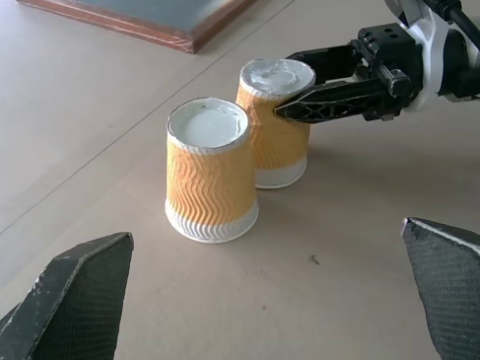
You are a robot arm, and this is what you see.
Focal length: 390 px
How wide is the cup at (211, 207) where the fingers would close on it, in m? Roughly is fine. 0.06 metres
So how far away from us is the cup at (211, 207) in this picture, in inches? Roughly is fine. 11 inches
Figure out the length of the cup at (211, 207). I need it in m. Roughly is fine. 0.10 metres
